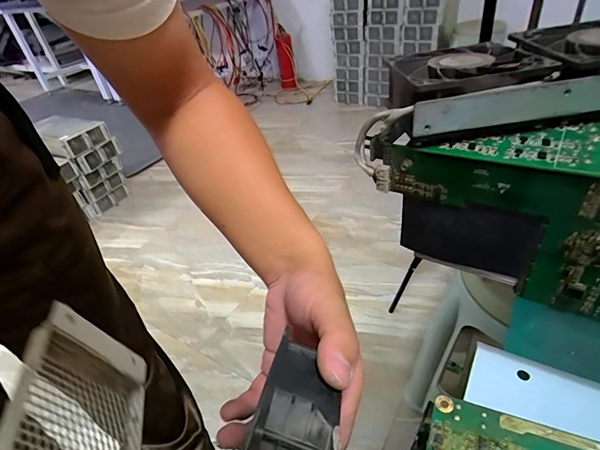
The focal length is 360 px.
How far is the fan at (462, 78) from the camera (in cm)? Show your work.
Endpoints: (388, 96), (560, 63)
True size: about 12.9 cm
Size in pixels = sqrt((560 - 388)^2 + (96 - 63)^2) = 175 px
Distance = focal length * true size / size in pixels = 360 * 12.9 / 175 = 26.5 cm
